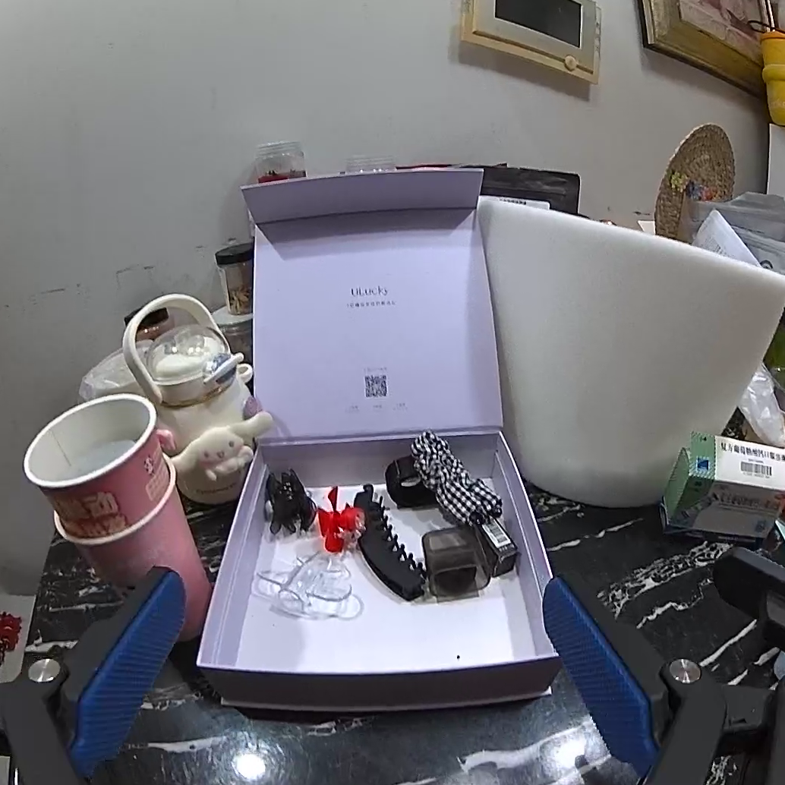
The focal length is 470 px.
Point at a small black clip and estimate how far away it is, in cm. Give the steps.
Position in the image: (289, 505)
Edge pixels: (266, 503), (313, 501)
Size in the image = √((313 − 266)² + (503 − 501)²) = 47 px
True size ≈ 4.2 cm
Distance = focal length × true size / size in the image = 470 × 4.2 / 47 = 42.0 cm
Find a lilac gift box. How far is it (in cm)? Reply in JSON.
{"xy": [384, 649], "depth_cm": 30.2}
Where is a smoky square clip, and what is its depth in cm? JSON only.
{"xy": [456, 562], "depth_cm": 32.0}
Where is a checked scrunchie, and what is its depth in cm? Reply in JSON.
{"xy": [452, 486], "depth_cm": 35.7}
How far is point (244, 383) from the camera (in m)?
0.41
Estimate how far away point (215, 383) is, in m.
0.37
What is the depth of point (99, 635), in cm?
8.1
